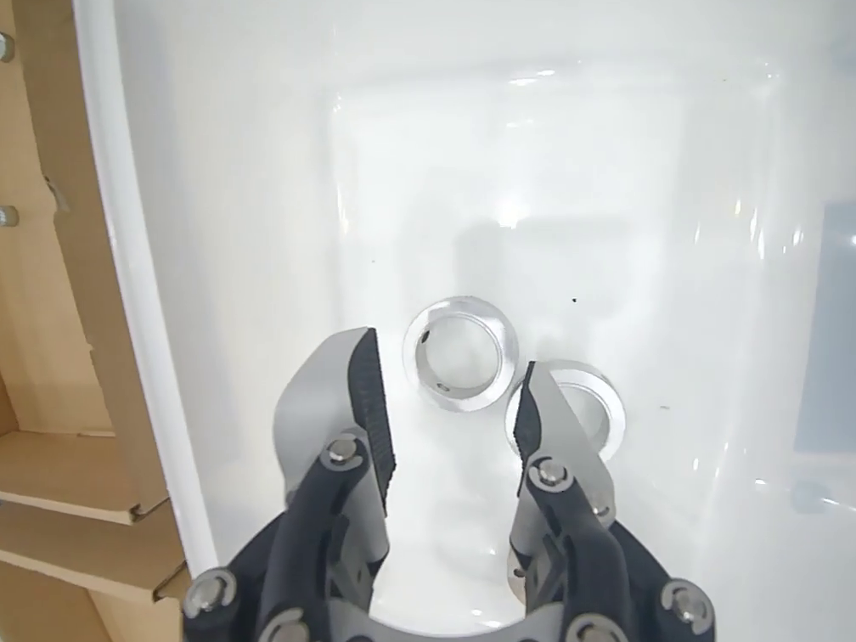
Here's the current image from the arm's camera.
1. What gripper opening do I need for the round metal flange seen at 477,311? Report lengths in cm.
about 4.9 cm
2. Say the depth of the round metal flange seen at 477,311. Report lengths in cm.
about 17.3 cm
